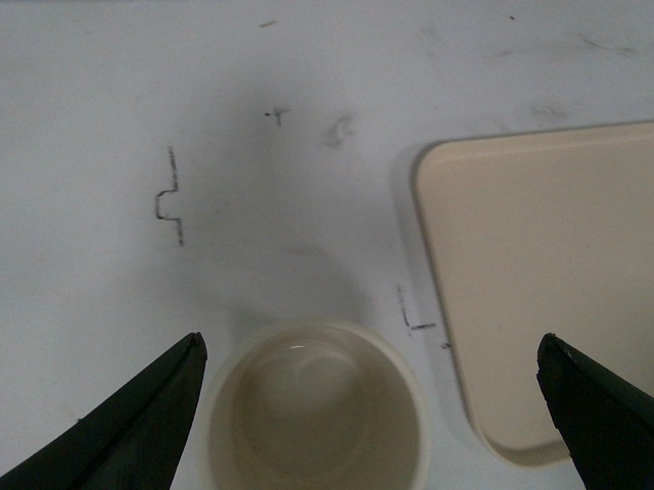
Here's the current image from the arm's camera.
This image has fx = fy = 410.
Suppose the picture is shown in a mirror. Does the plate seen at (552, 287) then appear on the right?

No

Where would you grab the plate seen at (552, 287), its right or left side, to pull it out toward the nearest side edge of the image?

Right

